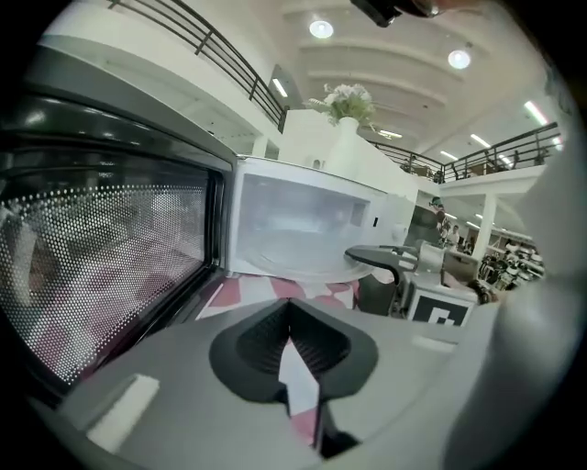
From where the picture was taken, the point at (242, 321) is about 69 mm away.
Of the two, the point at (231, 234) and the point at (261, 323), the farther is the point at (231, 234).
The point at (261, 323) lies at a distance from the point at (242, 321) of about 11 mm.
Out of the point at (228, 327) and the point at (273, 263), closest to the camera is the point at (228, 327).
Between the point at (293, 313) and the point at (352, 319), the distance is 44 mm.
